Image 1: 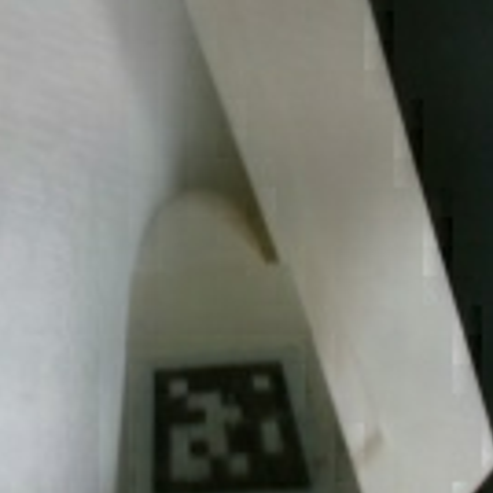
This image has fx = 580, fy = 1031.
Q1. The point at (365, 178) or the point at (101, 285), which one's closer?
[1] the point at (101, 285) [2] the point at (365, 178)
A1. [2] the point at (365, 178)

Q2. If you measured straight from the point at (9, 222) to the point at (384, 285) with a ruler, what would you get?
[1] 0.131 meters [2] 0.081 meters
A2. [2] 0.081 meters

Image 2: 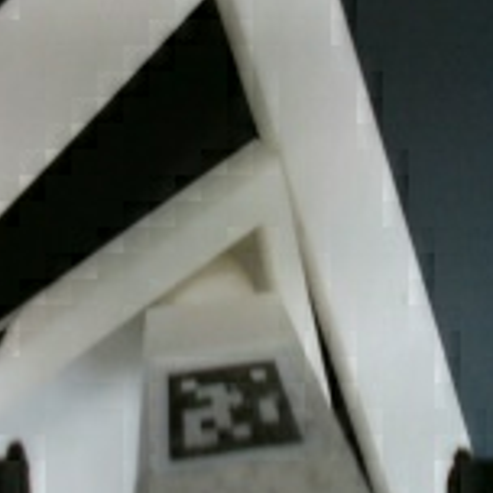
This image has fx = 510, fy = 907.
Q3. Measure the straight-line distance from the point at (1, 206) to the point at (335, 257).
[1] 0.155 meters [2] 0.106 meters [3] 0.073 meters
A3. [3] 0.073 meters

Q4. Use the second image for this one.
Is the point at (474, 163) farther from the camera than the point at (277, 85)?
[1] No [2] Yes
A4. [2] Yes

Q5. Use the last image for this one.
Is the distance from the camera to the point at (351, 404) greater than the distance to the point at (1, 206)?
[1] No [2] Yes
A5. [2] Yes

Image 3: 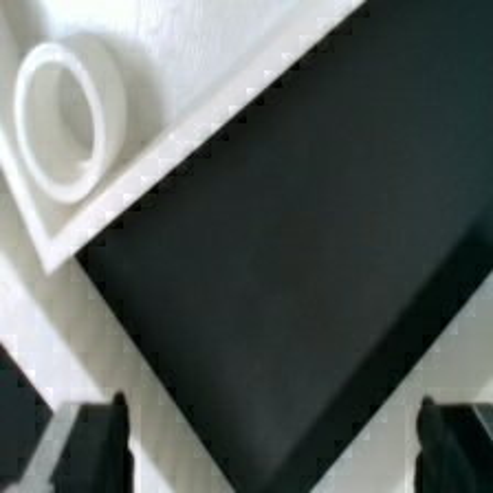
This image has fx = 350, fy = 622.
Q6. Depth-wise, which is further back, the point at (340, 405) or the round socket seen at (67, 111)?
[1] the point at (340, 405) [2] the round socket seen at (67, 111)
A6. [1] the point at (340, 405)

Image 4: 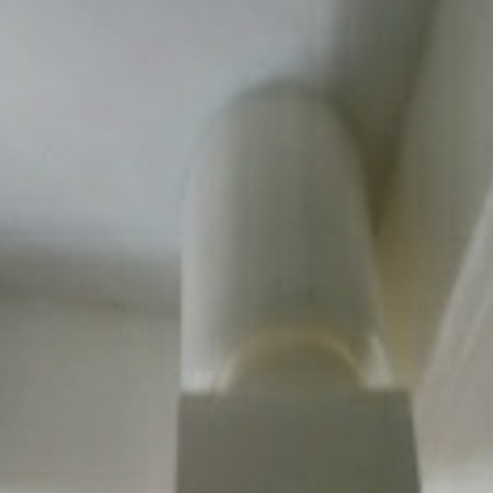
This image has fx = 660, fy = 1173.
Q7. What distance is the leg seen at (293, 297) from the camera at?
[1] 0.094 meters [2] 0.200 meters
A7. [1] 0.094 meters

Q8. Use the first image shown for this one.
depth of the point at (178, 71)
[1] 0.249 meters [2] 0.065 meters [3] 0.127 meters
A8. [3] 0.127 meters

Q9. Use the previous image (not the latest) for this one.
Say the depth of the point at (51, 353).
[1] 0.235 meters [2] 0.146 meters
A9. [2] 0.146 meters

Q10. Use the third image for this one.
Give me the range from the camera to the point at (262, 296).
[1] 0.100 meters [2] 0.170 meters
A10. [2] 0.170 meters

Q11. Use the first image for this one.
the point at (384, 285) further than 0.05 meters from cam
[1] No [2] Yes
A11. [2] Yes

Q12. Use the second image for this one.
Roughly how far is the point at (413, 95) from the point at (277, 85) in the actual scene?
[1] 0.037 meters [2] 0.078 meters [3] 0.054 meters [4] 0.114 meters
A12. [3] 0.054 meters

